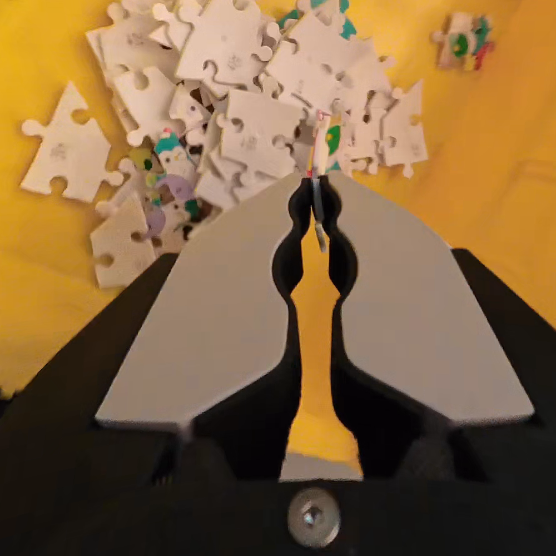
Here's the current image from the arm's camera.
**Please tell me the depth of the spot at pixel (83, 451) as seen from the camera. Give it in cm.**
6.8 cm.

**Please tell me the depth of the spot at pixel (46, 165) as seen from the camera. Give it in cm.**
16.2 cm.

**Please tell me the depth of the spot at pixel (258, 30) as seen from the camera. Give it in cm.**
15.5 cm.

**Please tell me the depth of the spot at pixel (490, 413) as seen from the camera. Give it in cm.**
6.6 cm.

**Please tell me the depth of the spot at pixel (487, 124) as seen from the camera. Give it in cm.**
20.0 cm.

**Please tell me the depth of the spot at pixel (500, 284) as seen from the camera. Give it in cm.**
8.5 cm.

